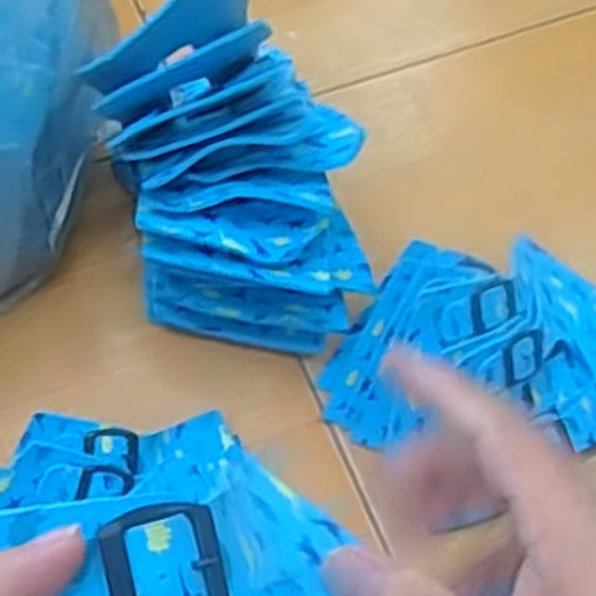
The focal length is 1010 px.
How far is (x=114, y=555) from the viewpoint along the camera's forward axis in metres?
0.211

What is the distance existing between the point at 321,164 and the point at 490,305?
0.132m

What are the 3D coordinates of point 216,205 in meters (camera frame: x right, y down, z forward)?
(-0.048, -0.053, 0.588)

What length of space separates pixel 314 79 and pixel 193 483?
1.208 feet

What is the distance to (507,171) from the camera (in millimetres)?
779

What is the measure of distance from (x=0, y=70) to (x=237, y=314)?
20.0cm

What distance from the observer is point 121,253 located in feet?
2.289

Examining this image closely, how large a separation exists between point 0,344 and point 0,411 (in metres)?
0.048

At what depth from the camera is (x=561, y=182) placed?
0.766 metres

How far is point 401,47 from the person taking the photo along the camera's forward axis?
814 mm

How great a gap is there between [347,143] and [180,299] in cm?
14.4

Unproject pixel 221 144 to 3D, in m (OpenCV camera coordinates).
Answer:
(-0.044, -0.086, 0.583)

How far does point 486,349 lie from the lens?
59.6 cm

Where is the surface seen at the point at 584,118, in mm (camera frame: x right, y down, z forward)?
(205, -127, 771)

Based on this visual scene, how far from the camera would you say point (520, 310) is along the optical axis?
62.8 cm

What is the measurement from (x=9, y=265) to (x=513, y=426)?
42.2 cm

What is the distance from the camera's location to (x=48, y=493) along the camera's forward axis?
52.7cm

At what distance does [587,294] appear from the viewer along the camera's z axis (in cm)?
67.6
